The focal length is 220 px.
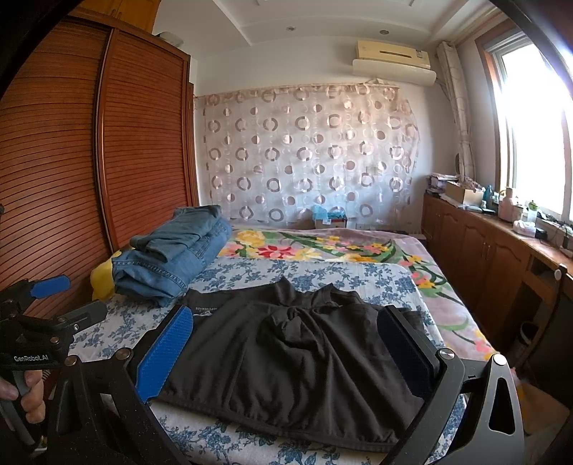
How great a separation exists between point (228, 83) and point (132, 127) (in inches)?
64.83

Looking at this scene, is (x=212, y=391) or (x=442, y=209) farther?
(x=442, y=209)

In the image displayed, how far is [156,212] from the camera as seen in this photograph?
109.8 cm

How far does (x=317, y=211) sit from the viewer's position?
216.6cm

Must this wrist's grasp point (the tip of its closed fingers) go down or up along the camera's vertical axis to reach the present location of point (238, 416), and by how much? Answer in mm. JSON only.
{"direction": "down", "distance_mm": 109}

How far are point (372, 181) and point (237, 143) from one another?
1446mm

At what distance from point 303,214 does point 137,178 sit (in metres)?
1.65

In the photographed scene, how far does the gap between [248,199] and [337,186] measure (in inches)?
37.58

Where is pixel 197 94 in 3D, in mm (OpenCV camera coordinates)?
(-1017, -1763, 2000)

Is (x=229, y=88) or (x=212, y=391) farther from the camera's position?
(x=229, y=88)

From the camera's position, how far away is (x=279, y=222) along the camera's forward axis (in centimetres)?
235.0

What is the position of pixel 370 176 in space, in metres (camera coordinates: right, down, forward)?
(0.848, -0.676, 1.995)

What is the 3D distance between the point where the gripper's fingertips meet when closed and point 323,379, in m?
0.11

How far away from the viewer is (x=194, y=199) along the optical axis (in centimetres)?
146.9

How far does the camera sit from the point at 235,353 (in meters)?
0.22

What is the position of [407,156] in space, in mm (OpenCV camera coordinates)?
(1221, -884, 1828)

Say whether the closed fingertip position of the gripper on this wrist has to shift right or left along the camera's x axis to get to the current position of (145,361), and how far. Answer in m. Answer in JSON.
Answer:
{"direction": "left", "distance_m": 0.050}

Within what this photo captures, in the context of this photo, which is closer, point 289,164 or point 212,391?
point 212,391

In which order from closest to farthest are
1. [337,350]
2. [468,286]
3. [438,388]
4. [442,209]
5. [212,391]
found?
[438,388] → [212,391] → [337,350] → [468,286] → [442,209]

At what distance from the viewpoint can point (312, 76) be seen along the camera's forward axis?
175.5cm

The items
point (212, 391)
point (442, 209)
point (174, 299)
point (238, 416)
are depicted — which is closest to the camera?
point (238, 416)

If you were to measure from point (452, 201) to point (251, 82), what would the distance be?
2259 mm

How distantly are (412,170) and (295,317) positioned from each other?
7.215 ft

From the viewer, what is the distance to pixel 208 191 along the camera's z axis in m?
2.39

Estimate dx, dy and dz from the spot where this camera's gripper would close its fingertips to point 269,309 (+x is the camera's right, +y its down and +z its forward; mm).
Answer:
(-21, 51, 162)

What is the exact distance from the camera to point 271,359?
0.697 ft

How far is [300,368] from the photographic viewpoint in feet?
0.63
